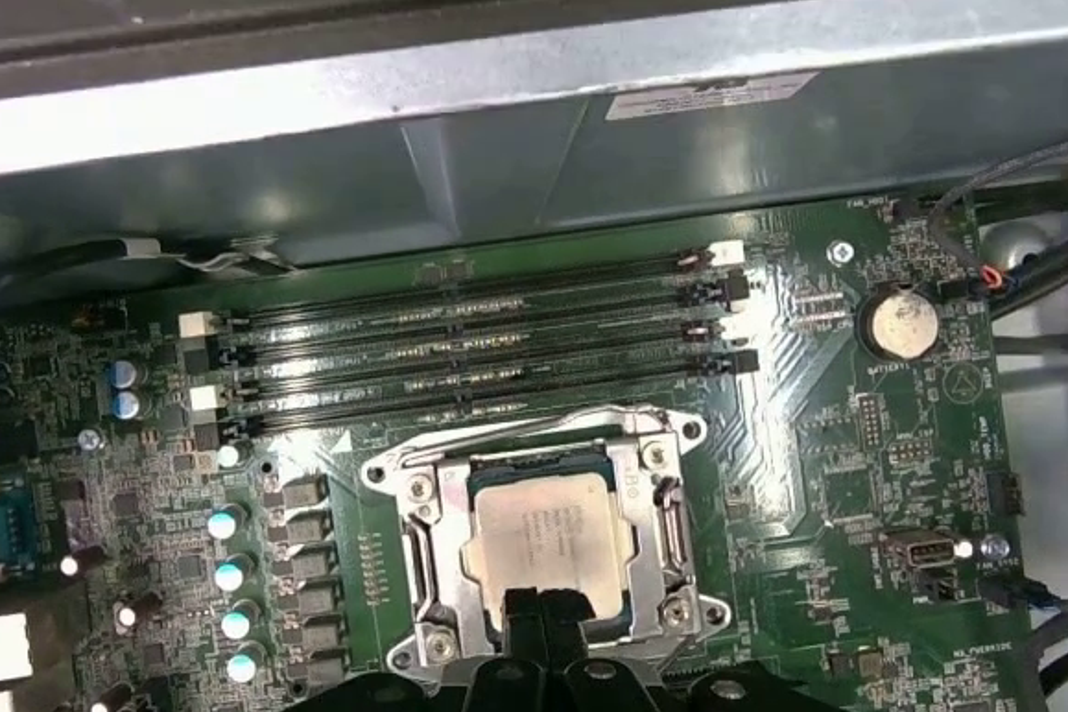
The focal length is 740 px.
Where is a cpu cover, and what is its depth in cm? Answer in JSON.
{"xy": [443, 526], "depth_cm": 21.0}
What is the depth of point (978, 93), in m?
0.131
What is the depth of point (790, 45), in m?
0.069
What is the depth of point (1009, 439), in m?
0.234
